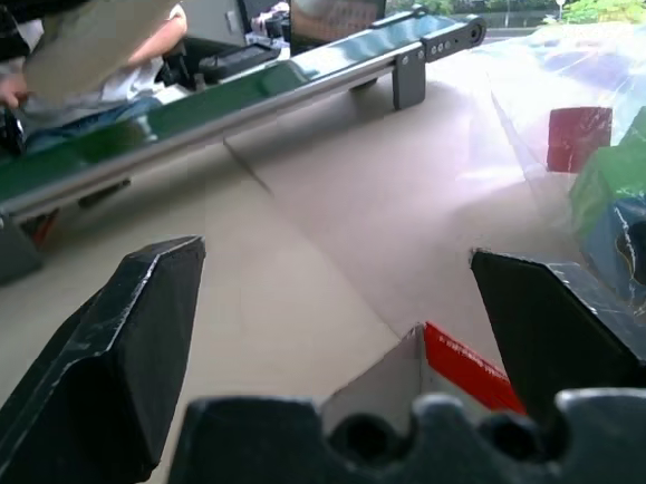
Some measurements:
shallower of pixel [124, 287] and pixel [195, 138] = pixel [124, 287]
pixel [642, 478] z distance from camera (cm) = 5
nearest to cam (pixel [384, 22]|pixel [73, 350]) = pixel [73, 350]
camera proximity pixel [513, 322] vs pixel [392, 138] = pixel [513, 322]
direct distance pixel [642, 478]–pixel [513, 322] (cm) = 4
